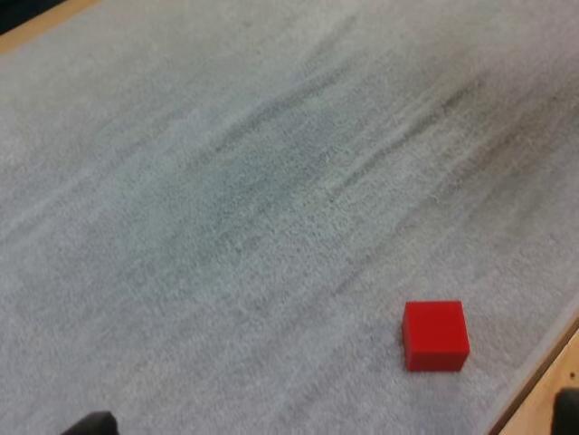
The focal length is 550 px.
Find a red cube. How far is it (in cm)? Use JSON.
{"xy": [435, 334], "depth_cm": 36.8}
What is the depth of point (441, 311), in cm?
37.7
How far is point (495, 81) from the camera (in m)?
0.560
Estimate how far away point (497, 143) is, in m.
0.508
